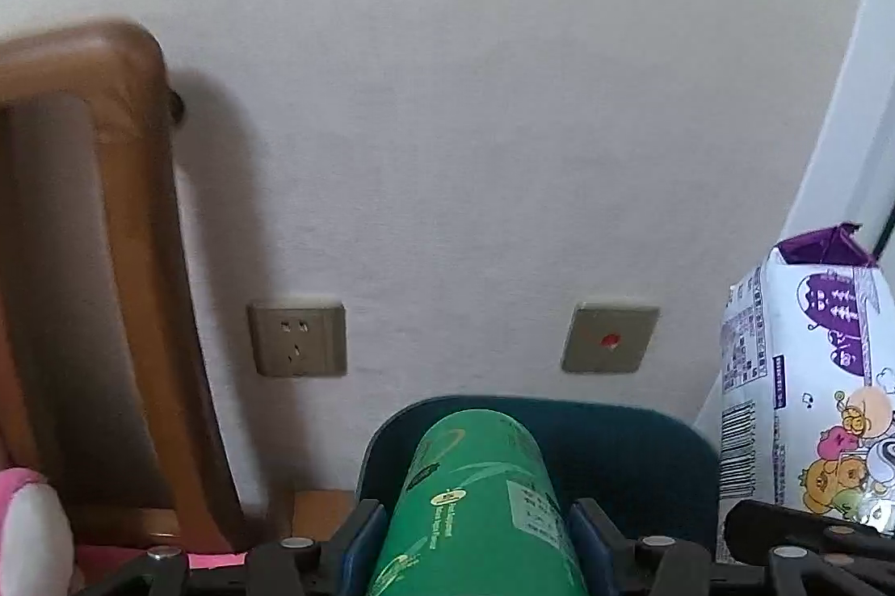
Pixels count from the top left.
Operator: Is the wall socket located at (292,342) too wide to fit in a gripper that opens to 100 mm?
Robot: no
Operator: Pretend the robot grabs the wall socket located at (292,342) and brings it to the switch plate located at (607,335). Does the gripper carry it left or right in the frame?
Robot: right
